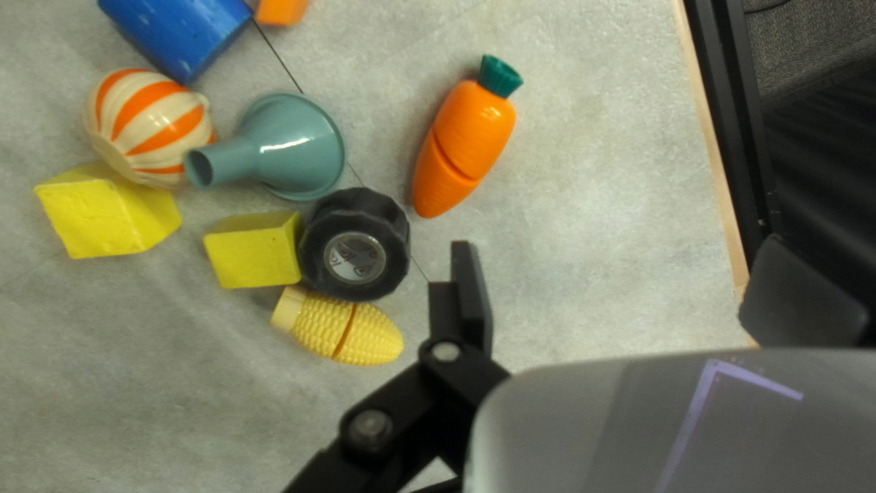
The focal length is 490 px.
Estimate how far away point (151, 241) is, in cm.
24.6
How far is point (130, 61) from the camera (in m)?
0.22
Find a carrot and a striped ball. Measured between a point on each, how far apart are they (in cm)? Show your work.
Carrot: at (467, 138), depth ≈ 21.4 cm
Striped ball: at (146, 123), depth ≈ 19.2 cm
Gap in the image plane ≈ 12.7 cm
Depth gap = 21.4 − 19.2 = 2.2 cm
Total distance = √(gap in the image plane² + depth gap²) = √(12.7² + 2.2²) = 12.9 cm
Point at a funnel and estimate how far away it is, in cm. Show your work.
Position in the image: (297, 146)
Edges: (261, 183), (273, 93)
Size in pixels = √((273 − 261)² + (183 − 93)²) = 91 px
Physical size ≈ 4.2 cm
Depth = focal length × physical size ÷ size in pixels = 490 × 4.2 ÷ 91 = 22.6 cm
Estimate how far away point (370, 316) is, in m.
0.28
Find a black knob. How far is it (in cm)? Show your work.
Position in the image: (356, 251)
Edges: (336, 297), (381, 194)
Size in pixels = √((381 − 336)² + (297 − 194)²) = 112 px
Physical size ≈ 5.8 cm
Depth = focal length × physical size ÷ size in pixels = 490 × 5.8 ÷ 112 = 25.4 cm
